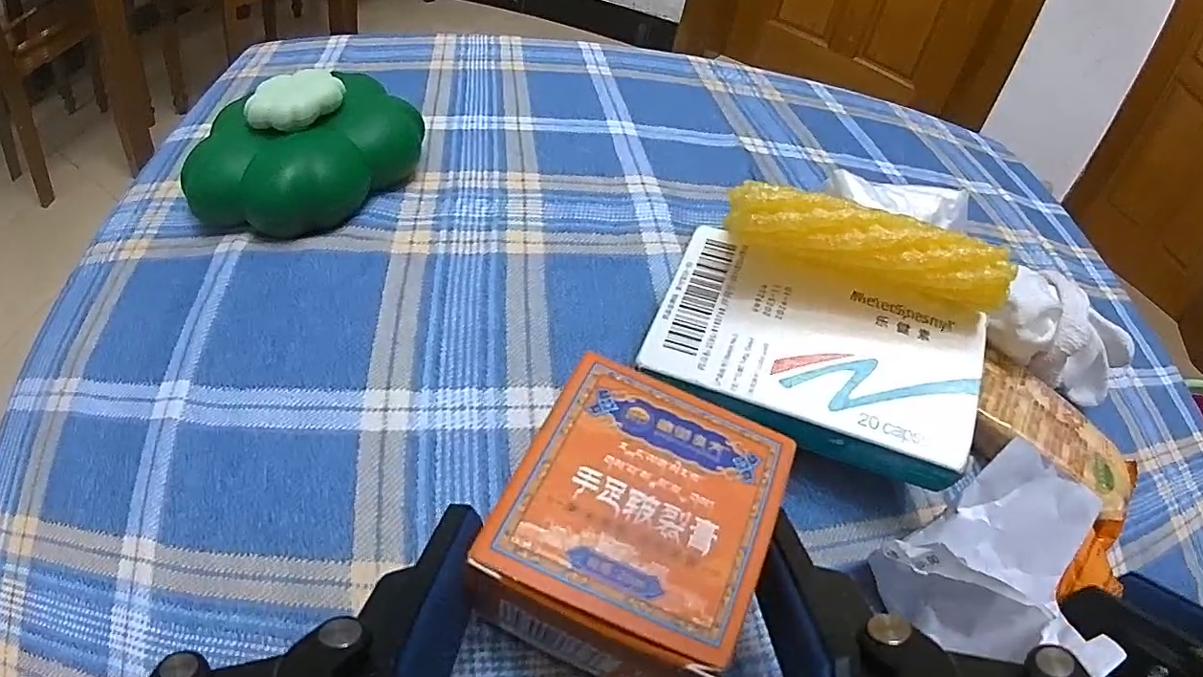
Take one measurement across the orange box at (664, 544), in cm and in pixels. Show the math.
Real span ≈ 4.2 cm
Edges: (513, 477), (754, 584)
Span in pixels = √((754 - 513)² + (584 - 477)²) = 264 px
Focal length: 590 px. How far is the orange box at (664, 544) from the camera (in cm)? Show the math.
Depth = focal length · real span / span in pixels = 590 · 4.2 / 264 = 9.4 cm
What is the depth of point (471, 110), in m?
0.24
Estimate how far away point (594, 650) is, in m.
0.09
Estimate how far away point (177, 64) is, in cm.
106.1
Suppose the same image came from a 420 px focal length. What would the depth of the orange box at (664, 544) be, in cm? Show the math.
Depth = focal length · real span / span in pixels = 420 · 4.2 / 264 = 6.7 cm
